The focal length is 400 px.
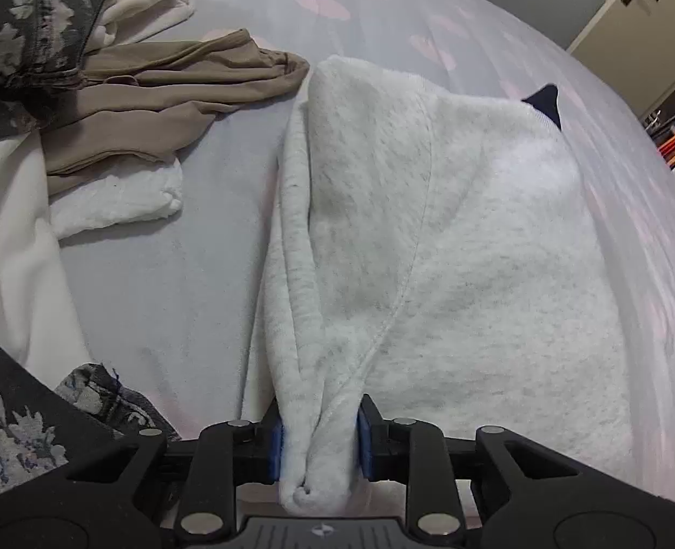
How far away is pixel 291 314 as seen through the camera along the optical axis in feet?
0.510

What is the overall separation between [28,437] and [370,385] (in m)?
0.136

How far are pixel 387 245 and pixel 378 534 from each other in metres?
0.139

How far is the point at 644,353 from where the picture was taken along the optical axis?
34.2 centimetres

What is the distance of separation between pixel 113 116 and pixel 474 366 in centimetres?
24.1

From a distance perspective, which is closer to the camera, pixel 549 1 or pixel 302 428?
pixel 302 428

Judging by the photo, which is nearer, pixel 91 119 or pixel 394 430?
pixel 394 430

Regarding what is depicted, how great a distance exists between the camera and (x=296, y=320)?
15.4 cm

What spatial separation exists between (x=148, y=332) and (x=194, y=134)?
129 mm

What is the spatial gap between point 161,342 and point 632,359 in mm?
417

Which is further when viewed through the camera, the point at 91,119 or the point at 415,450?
the point at 91,119

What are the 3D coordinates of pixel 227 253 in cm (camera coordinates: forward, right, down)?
(21.8, -6.1, -1.2)

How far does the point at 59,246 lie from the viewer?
0.590 ft

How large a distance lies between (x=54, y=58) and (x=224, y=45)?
0.610 feet

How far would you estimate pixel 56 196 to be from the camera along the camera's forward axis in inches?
7.19

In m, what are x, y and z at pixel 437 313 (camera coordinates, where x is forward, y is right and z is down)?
(0.179, 0.046, 0.017)

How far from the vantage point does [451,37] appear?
0.551 metres

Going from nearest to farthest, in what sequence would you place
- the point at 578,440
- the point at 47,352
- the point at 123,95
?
the point at 47,352 → the point at 578,440 → the point at 123,95

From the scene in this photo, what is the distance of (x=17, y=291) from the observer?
5.50 inches

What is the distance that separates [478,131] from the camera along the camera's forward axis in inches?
9.86

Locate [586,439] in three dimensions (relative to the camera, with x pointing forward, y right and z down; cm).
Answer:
(17.1, 13.4, 8.4)

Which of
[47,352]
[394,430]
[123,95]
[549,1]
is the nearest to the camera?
[394,430]

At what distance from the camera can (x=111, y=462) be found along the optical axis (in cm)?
7.5
